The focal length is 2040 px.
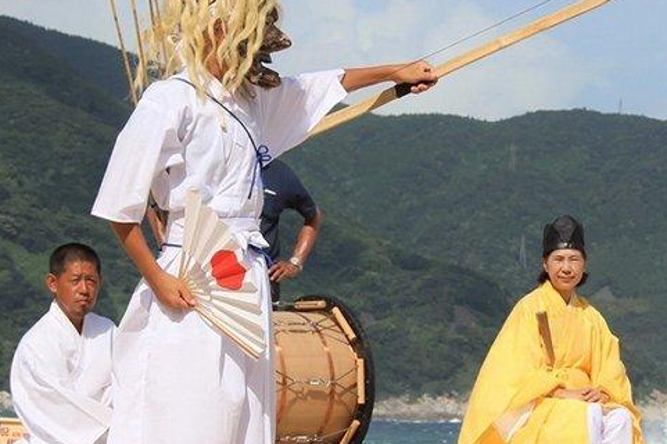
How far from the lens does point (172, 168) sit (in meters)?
6.41

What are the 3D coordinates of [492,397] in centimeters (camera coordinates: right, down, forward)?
(83, 91, 1062)

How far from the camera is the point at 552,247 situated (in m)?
10.9

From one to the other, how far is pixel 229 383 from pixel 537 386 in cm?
452

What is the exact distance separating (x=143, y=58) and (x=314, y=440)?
4.28 meters

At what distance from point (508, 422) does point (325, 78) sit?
4149mm

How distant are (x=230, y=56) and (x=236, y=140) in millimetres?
265

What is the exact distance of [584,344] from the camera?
10.8 meters

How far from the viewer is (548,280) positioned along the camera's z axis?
10924 millimetres

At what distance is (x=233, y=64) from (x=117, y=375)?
40.7 inches

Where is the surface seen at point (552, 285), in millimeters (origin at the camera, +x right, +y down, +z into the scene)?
(1169, 337, 10868)

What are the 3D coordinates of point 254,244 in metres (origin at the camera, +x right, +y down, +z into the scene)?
(-0.25, 0.07, 6.46)

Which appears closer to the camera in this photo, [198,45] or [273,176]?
[198,45]

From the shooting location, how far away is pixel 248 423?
642 centimetres

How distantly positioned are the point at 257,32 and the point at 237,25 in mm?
71

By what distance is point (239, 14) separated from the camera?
642 cm

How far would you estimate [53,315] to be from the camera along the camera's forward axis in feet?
33.5

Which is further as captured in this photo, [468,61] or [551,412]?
[551,412]

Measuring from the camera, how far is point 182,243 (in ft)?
20.8

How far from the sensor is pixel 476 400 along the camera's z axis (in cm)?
1074

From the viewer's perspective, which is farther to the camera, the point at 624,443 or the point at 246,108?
the point at 624,443
